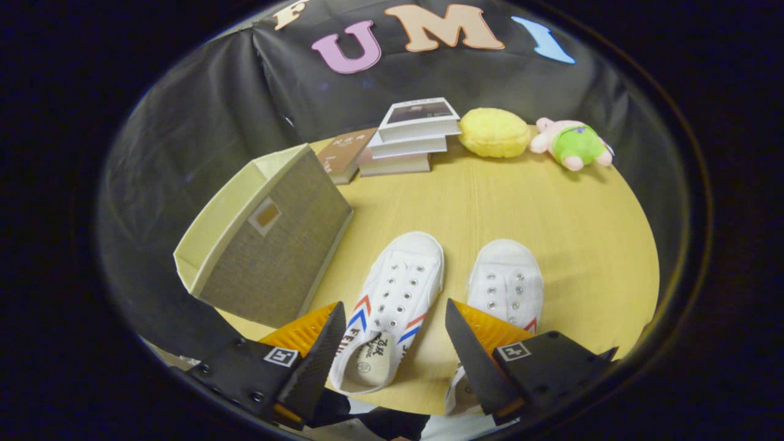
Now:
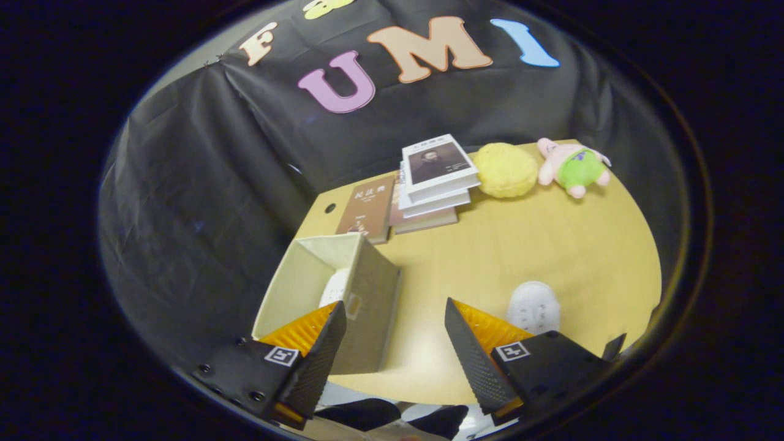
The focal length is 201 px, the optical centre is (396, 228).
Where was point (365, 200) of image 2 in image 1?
[342, 145]
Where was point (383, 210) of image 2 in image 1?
[355, 152]
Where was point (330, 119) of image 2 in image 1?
[332, 78]
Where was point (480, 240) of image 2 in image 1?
[450, 190]
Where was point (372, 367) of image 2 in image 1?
[282, 316]
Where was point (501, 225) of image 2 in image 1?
[479, 180]
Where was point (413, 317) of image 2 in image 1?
[348, 264]
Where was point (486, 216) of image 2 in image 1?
[463, 171]
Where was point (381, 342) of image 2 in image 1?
[301, 286]
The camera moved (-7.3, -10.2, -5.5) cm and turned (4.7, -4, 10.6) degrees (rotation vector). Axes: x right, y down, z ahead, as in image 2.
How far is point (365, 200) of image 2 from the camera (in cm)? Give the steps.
Same point in image 1: (342, 145)
Lens distortion: too large to triangulate
Depth by eye ≈ 63.6 cm
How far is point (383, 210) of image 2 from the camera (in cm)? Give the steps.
Same point in image 1: (355, 152)
Lens distortion: too large to triangulate
Depth by eye ≈ 56.1 cm
